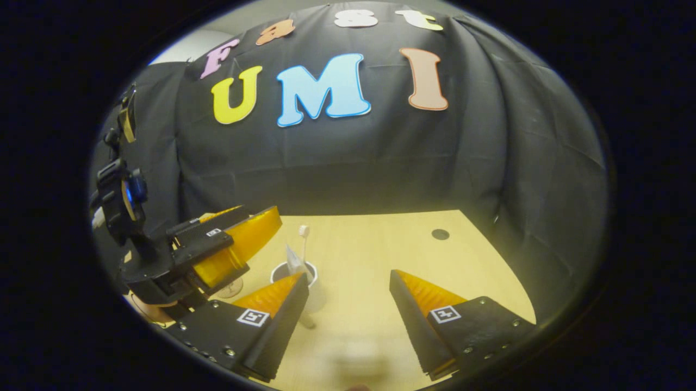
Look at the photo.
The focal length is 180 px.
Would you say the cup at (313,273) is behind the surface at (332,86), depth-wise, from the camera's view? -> No
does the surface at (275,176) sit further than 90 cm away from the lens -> No
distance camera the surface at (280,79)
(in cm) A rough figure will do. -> Somewhere near 47 cm.
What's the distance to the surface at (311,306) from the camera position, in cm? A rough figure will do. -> It's 24 cm away.
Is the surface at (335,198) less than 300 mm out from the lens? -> No
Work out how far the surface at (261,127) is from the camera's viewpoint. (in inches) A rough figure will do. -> 22 in, roughly.
